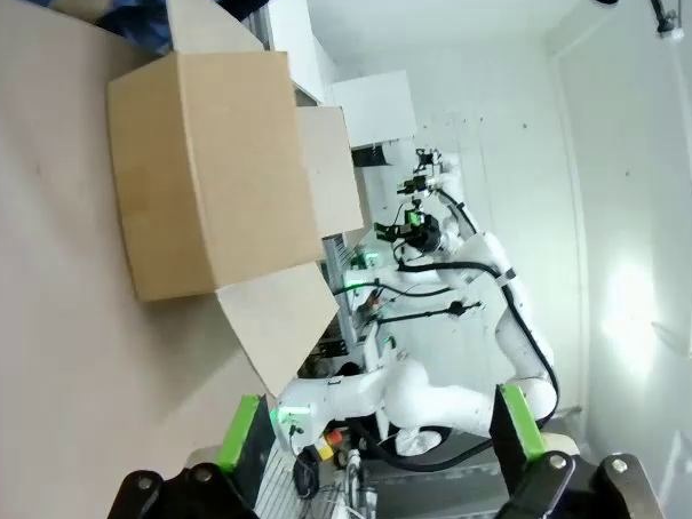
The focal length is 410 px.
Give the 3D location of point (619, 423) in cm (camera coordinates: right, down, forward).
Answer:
(209.9, 124.6, 251.8)

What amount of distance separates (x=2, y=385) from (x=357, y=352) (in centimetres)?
194.8

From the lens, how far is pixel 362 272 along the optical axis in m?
2.06

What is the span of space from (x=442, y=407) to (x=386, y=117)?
1.72 m

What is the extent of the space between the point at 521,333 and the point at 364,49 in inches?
103.79

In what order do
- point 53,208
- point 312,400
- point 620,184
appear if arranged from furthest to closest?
point 620,184 → point 312,400 → point 53,208

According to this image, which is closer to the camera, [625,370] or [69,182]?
[69,182]

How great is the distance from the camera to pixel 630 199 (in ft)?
6.75

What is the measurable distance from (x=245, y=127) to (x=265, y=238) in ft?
0.41

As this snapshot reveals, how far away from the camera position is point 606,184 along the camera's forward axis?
2.34 metres

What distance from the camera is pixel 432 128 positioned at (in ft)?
9.97

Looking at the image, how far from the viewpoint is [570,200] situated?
291.1cm

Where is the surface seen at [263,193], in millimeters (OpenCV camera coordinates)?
(-91, -73, 451)

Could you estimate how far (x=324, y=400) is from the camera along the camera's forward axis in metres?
0.99

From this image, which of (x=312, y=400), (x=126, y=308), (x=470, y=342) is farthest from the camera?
(x=470, y=342)

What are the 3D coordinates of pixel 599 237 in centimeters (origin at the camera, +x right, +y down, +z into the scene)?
(183.4, -17.3, 261.4)

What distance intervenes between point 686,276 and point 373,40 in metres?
2.47

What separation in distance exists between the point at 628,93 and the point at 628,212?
73.5 cm

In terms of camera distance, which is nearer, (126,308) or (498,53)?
(126,308)

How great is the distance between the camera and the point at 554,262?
10.039 ft

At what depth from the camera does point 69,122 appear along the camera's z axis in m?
0.33

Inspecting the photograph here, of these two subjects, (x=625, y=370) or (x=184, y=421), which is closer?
(x=184, y=421)

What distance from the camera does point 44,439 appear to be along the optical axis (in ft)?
0.81
